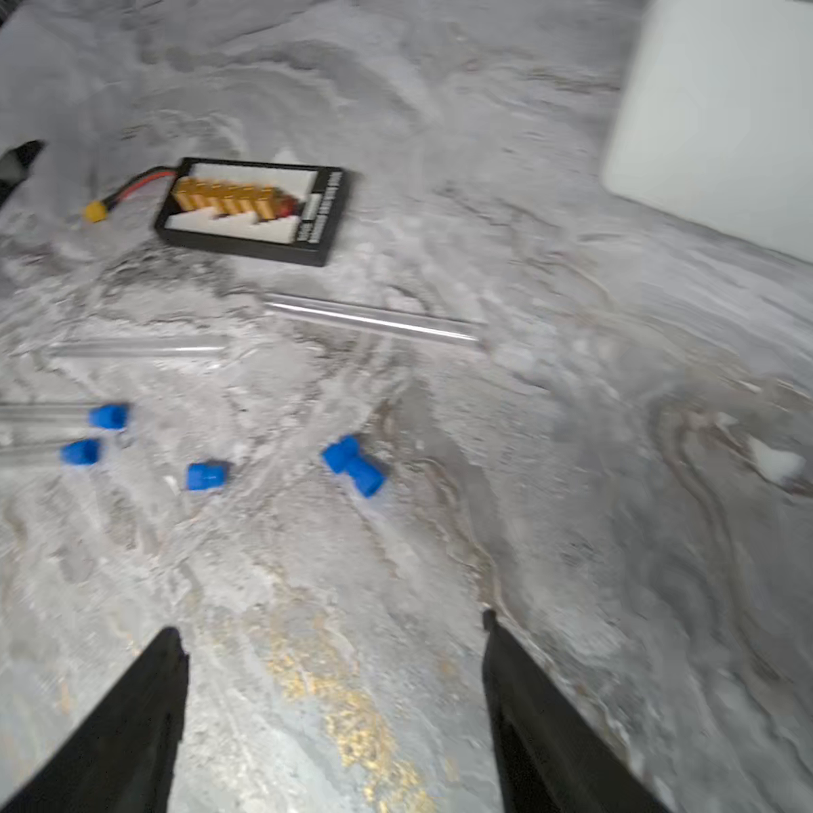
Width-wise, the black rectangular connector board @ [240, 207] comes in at 7cm.
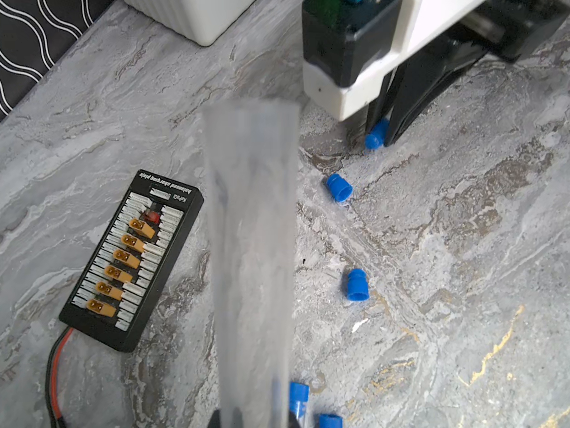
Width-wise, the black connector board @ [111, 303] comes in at 7cm.
